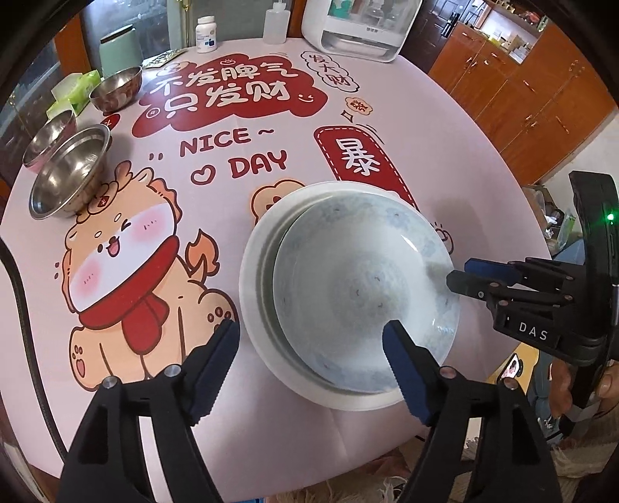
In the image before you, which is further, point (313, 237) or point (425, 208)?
point (425, 208)

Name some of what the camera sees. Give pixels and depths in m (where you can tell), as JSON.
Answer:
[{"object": "larger white plate", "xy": [255, 271], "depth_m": 0.195}, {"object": "printed tablecloth", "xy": [240, 147], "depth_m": 0.263}, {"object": "white appliance", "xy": [359, 27]}, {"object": "clear bottle", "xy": [277, 23]}, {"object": "mint container", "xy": [119, 50]}, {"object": "blue-patterned bowl", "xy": [363, 286], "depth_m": 0.212}]

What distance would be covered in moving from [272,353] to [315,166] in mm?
213

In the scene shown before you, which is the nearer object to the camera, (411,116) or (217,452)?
(217,452)

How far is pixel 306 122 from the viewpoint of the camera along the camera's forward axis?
299mm

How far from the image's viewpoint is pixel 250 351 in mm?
190

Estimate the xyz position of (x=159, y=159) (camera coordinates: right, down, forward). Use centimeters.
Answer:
(-18.7, -12.9, 23.7)

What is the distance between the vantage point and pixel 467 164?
35.6 centimetres

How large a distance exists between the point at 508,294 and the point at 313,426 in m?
0.19

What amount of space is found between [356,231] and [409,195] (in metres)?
0.12

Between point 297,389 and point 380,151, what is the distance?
12.39 inches

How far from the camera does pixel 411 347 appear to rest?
0.09m

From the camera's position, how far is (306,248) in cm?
20.5

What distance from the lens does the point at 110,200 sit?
20.7cm

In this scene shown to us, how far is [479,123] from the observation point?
4.269ft

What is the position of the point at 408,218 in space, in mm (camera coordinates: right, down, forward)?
(104, -46, 226)

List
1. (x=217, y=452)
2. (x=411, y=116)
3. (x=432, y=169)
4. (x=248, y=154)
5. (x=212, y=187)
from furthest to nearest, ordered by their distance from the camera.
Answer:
(x=411, y=116) → (x=432, y=169) → (x=248, y=154) → (x=212, y=187) → (x=217, y=452)

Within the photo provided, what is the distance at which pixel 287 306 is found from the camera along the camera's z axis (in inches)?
7.32
